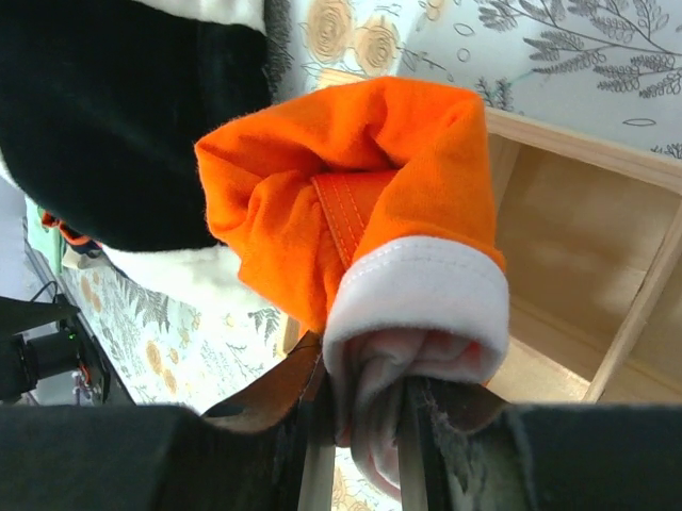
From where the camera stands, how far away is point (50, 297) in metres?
0.827

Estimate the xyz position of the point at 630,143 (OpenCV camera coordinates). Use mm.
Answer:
(112, -44, 171)

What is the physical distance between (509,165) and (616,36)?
63 mm

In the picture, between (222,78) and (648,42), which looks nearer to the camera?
(648,42)

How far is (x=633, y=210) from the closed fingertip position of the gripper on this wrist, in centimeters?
11.5

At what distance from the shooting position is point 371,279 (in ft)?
0.267

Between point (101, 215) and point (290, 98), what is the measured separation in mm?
138

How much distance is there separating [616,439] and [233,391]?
1.399 feet

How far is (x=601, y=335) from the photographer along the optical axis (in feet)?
0.619

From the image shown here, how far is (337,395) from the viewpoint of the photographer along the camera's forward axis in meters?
0.087

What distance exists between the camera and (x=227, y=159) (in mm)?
109

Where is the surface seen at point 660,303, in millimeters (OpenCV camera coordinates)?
(125, 19, 171)

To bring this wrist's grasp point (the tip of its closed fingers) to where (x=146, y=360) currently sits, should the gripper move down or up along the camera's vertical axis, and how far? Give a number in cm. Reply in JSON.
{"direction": "down", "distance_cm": 10.6}

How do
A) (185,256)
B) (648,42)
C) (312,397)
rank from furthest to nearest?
(185,256) > (648,42) > (312,397)

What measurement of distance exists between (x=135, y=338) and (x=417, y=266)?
22.47 inches

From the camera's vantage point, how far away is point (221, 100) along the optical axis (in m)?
0.270

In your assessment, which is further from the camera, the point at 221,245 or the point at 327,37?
the point at 221,245

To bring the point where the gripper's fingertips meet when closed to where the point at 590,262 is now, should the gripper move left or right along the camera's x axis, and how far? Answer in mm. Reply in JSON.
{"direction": "right", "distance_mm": 96}

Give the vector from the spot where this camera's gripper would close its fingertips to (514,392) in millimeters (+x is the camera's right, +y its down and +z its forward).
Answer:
(71, 44, 59)

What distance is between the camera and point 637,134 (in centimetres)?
16.9

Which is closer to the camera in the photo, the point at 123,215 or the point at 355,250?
the point at 355,250

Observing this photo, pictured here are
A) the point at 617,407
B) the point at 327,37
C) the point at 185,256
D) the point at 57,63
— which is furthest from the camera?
the point at 185,256

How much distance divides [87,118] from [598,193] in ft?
0.838

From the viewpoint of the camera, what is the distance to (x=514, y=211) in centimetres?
20.8

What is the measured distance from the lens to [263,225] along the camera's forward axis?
0.334 ft

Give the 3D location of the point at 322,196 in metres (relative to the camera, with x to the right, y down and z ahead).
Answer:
(-0.004, -0.013, 0.100)

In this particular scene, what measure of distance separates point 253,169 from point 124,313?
1.813 feet
